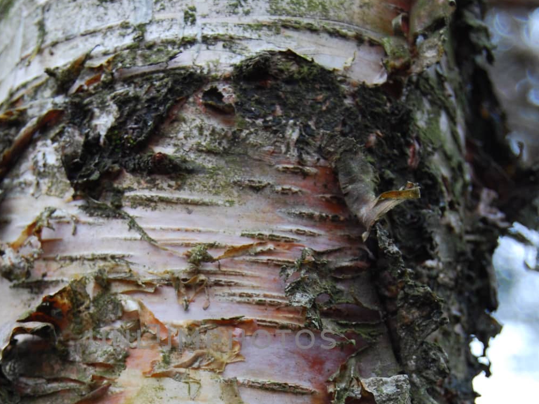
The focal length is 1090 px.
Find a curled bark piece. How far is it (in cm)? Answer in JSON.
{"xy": [366, 190], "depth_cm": 43.3}
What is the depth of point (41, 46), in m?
0.49
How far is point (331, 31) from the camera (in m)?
0.46
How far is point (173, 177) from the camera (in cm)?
43.8
